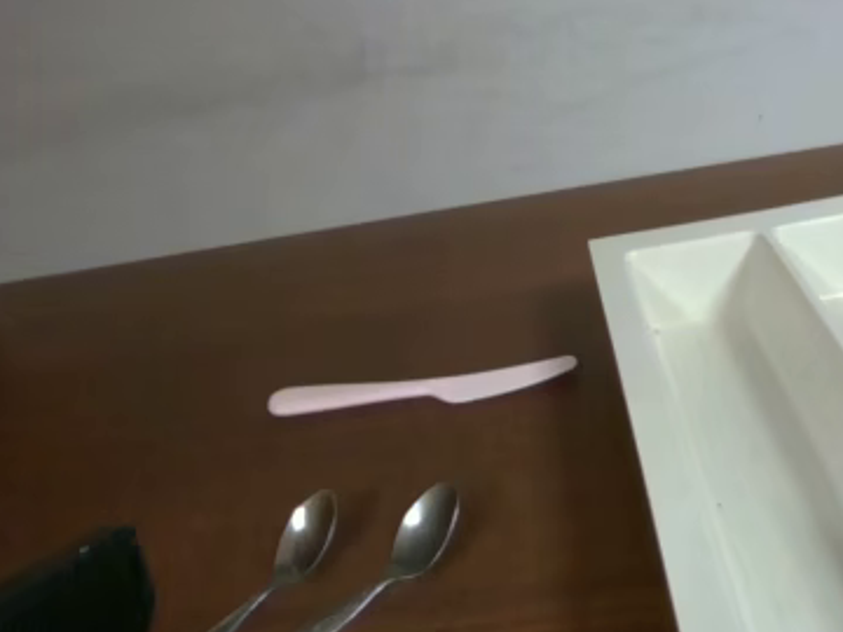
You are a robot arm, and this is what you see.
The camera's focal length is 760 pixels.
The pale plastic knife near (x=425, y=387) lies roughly thirty-three centimetres from the fingertips.
